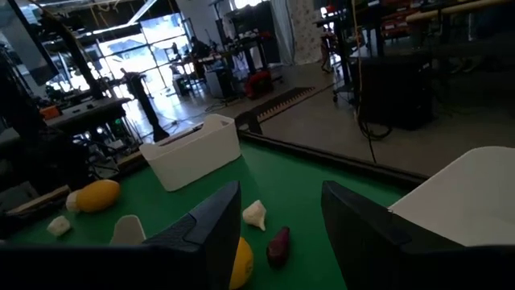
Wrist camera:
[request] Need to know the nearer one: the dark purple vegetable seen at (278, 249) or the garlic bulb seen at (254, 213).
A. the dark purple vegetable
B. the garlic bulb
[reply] A
